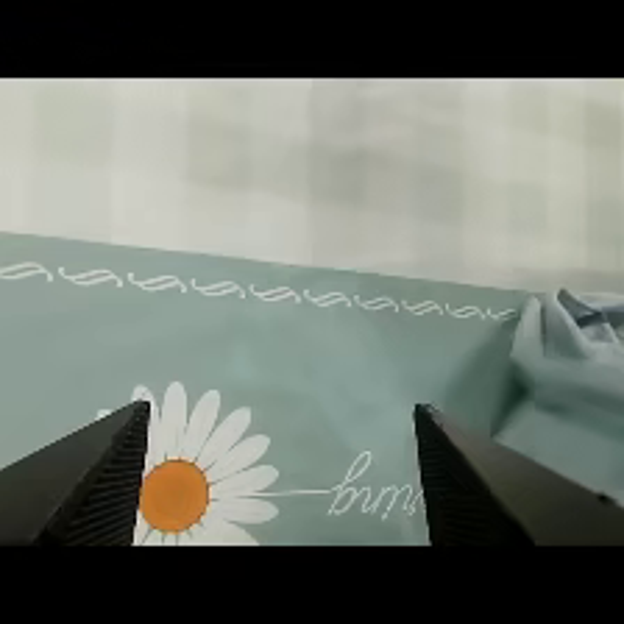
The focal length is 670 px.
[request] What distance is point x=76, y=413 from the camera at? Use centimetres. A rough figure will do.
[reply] 33
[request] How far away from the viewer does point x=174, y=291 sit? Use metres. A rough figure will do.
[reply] 0.36
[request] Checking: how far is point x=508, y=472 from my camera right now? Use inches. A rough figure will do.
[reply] 4
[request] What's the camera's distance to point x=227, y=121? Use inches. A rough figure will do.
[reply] 15
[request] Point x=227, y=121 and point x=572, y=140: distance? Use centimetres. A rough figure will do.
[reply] 27
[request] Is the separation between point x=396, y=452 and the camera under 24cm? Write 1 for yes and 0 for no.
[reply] 0
